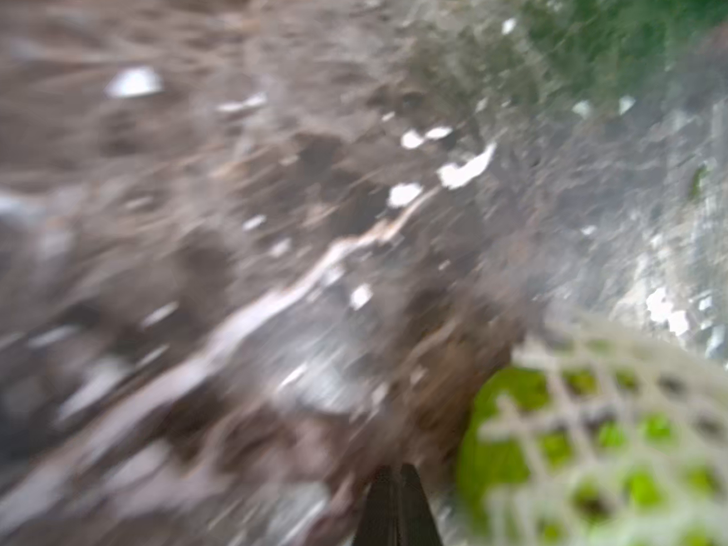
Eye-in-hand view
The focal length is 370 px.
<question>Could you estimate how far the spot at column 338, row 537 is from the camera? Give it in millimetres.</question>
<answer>Somewhere near 94mm.</answer>
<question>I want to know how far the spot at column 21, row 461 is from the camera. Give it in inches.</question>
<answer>Approximately 2.7in.</answer>
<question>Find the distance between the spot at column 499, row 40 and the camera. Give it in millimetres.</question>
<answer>Looks like 108mm.</answer>
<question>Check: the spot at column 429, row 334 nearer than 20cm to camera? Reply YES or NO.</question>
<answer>YES</answer>
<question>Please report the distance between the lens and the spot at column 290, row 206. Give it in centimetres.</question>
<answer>Its depth is about 8.4cm.</answer>
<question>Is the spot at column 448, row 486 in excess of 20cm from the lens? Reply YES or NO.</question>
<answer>NO</answer>
